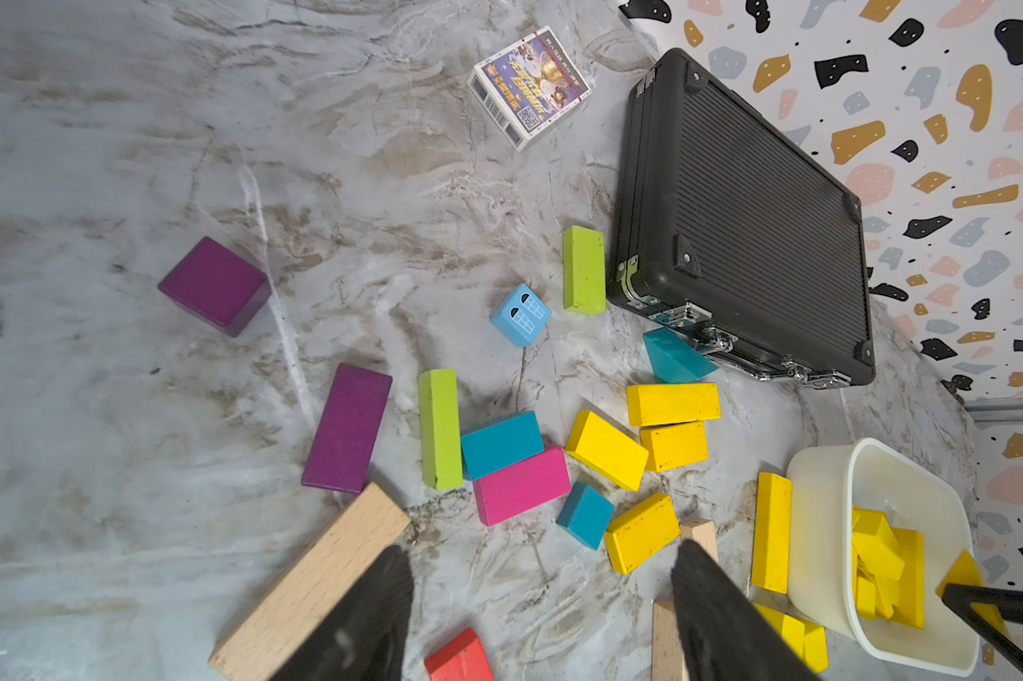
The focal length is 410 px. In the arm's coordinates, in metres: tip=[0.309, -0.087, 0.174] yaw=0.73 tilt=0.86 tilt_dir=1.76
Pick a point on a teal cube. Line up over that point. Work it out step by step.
Teal cube: pixel (585, 517)
Spot straight below the gripper: (394, 489)
Gap right in the picture ≈ 0.120 m
Gap up in the picture ≈ -0.022 m
Picture right, in the arm's axes = (cos(yaw), sin(yaw)) = (cos(0.73), sin(0.73)) = (0.745, 0.667)
Picture up, in the arm's axes = (-sin(yaw), cos(yaw)) = (-0.667, 0.745)
Move = gap right × picture right + gap up × picture up = 0.120 × (0.745, 0.667) + (-0.022) × (-0.667, 0.745) = (0.104, 0.064) m
Goal = tip + move = (0.309, -0.087) + (0.104, 0.064) = (0.413, -0.023) m
Length of the move = √(0.104² + 0.064²) = 0.122 m
Lined up already (within 0.02 m)? 0.122 ≥ 0.02, so no
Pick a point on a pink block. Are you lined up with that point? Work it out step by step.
Pink block: pixel (528, 484)
Spot straight below the gripper: (394, 489)
Gap right in the picture ≈ 0.077 m
Gap up in the picture ≈ -0.001 m
Picture right, in the arm's axes = (cos(yaw), sin(yaw)) = (cos(0.73), sin(0.73)) = (0.745, 0.667)
Picture up, in the arm's axes = (-sin(yaw), cos(yaw)) = (-0.667, 0.745)
Move = gap right × picture right + gap up × picture up = 0.077 × (0.745, 0.667) + (-0.001) × (-0.667, 0.745) = (0.058, 0.051) m
Goal = tip + move = (0.309, -0.087) + (0.058, 0.051) = (0.367, -0.036) m
Length of the move = √(0.058² + 0.051²) = 0.077 m
Lined up (within 0.02 m)? 0.077 ≥ 0.02, so no
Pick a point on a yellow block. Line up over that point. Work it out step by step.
Yellow block: pixel (601, 445)
Spot straight below the gripper: (394, 489)
Gap right in the picture ≈ 0.135 m
Gap up in the picture ≈ 0.020 m
Picture right, in the arm's axes = (cos(yaw), sin(yaw)) = (cos(0.73), sin(0.73)) = (0.745, 0.667)
Picture up, in the arm's axes = (-sin(yaw), cos(yaw)) = (-0.667, 0.745)
Move = gap right × picture right + gap up × picture up = 0.135 × (0.745, 0.667) + 0.020 × (-0.667, 0.745) = (0.087, 0.105) m
Goal = tip + move = (0.309, -0.087) + (0.087, 0.105) = (0.396, 0.018) m
Length of the move = √(0.087² + 0.105²) = 0.136 m
Lined up already (within 0.02 m)? 0.136 ≥ 0.02, so no
